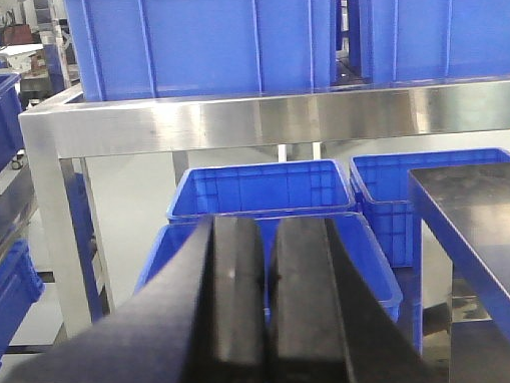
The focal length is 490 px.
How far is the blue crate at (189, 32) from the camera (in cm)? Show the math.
Actual size ≈ 32.3 cm
Edge pixels: (73, 41), (335, 21)
Size in the image = sqrt((335 - 73)^2 + (41 - 21)^2) = 263 px
Depth = focal length * actual size / size in the image = 490 * 32.3 / 263 = 60.2 cm
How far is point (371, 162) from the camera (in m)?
1.416
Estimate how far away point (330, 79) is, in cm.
61.5
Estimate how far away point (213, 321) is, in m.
0.087
